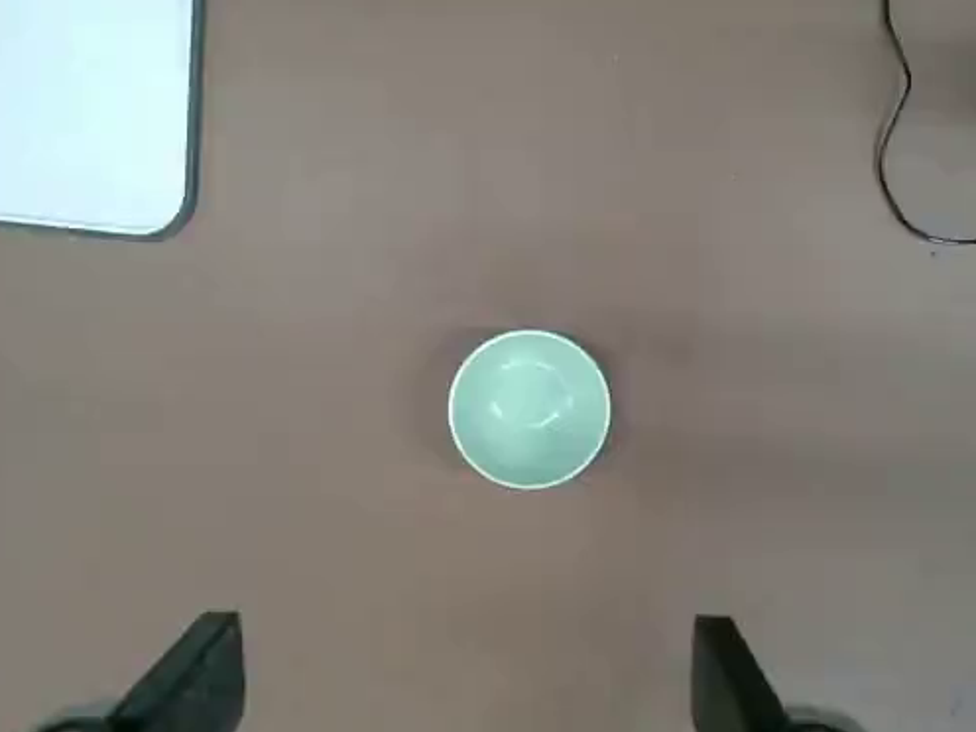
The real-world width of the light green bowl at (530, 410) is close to 12.3 cm.
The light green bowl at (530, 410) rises 3.8 cm from the tabletop.
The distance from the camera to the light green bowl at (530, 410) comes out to 60.6 cm.
